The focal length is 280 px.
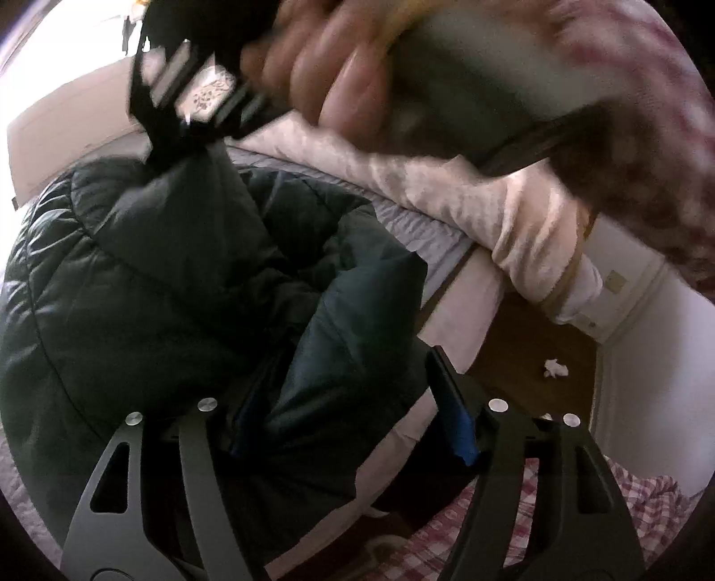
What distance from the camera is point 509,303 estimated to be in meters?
1.025

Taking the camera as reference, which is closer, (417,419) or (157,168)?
(157,168)

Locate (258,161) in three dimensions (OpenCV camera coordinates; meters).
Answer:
(-0.191, -0.250, 0.483)

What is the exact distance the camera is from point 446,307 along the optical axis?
254 millimetres

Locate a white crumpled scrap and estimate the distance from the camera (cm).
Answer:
(555, 368), 77.4 cm

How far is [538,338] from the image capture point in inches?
35.09

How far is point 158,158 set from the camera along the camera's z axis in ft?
0.385

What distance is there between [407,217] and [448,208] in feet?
0.196

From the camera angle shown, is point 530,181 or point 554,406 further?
point 554,406

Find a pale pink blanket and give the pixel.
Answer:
[482, 201]

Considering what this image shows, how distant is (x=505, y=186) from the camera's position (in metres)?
0.262

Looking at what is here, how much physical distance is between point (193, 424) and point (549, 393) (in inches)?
41.52

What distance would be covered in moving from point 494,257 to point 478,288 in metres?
0.055

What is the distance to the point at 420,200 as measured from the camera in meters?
0.336

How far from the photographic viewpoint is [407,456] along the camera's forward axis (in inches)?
6.68

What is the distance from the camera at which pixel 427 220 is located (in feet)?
1.146

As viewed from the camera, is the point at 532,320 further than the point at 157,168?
Yes

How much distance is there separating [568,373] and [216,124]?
118.9cm

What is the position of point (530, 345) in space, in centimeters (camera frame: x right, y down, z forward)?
(68.0, 22.9, 87.3)

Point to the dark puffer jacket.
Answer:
[147,285]
